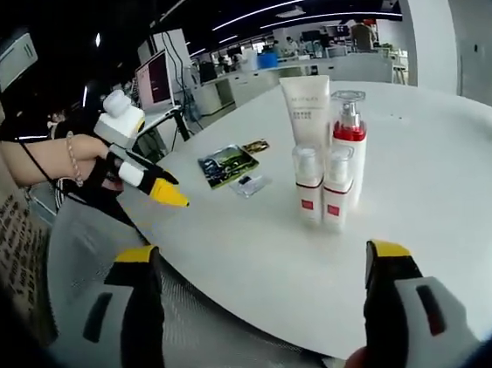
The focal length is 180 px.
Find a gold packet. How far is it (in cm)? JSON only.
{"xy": [255, 146], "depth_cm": 48.1}
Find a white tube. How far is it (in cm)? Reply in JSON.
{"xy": [304, 109], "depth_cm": 20.7}
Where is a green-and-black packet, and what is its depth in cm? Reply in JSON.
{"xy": [227, 166], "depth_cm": 42.5}
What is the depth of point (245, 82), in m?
2.706
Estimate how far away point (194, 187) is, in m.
0.389
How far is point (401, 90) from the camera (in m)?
0.659
